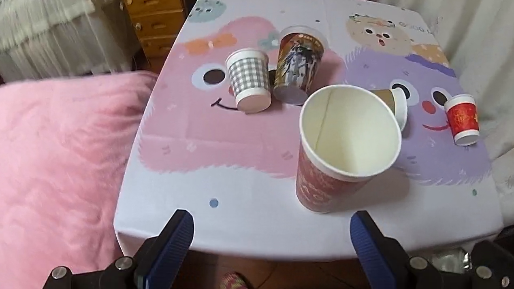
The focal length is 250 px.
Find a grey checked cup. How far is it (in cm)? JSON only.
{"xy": [248, 81], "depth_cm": 37.0}
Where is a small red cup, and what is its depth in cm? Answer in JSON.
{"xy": [463, 118], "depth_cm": 36.4}
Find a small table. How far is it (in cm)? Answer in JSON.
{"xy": [239, 228], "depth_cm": 32.4}
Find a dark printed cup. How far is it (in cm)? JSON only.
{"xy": [297, 66], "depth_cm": 37.8}
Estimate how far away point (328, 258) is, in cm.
31.4
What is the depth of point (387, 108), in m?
0.209
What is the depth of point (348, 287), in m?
0.859
